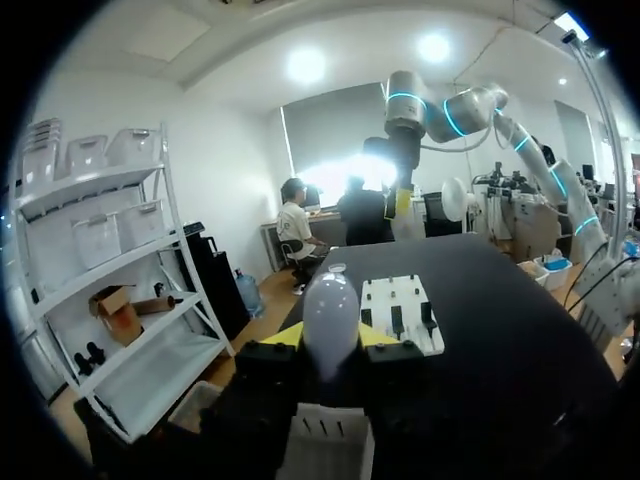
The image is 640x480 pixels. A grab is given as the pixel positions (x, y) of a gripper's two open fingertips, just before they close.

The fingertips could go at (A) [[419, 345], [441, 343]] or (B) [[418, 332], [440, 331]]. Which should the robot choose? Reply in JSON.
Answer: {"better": "B", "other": "misses"}

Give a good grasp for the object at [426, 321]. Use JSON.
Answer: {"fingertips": [[416, 325], [437, 320]]}

